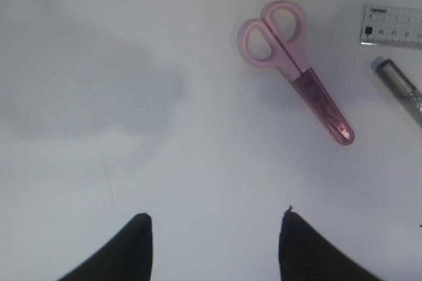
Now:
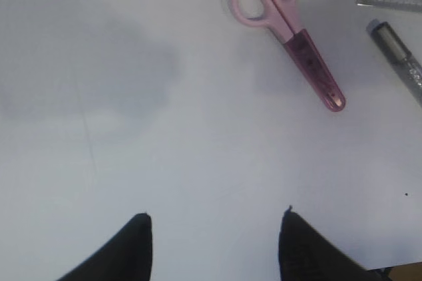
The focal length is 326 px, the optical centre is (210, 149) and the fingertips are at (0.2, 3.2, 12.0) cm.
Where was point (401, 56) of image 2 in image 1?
[407, 91]
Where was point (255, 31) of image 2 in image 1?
[263, 71]
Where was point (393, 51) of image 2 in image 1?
[398, 86]
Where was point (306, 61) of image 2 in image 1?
[314, 97]
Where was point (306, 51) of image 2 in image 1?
[313, 89]
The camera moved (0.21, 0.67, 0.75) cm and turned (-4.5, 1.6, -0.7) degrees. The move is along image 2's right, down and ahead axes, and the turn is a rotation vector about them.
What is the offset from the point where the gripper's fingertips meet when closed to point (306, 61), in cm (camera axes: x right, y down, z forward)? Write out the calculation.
Match in image 1: (314, 97)
Lens distortion: small
Without the rotation = (314, 97) rotated by (4.5, -1.6, 0.7) degrees = (306, 72)
Parallax in y = 72 - 61 = 11 px
Pixels from centre = 72 - 149 = -77 px
Depth = (focal length × move down - pixels from centre × move ahead) / parallax = (326 × 0.67 - (-77) × 0.75) / 11 = (218.42 - (-57.75)) / 11 = 276.17 / 11 = 25.1 cm
Right of the camera = (x - centre x) × depth / focal length = (306 - 210) × 25.1 / 326 = 7.4 cm
Down from the camera = (y - centre y) × depth / focal length = (61 - 149) × 25.1 / 326 = -6.8 cm
From the fingertips = (right, down, depth) - fingertips = (7.4, -6.8, 25.1) - (0.2, 3.2, 12.0) = (7.2, -10.0, 13.1) cm
If I closed now, would that point be between the fingertips? no
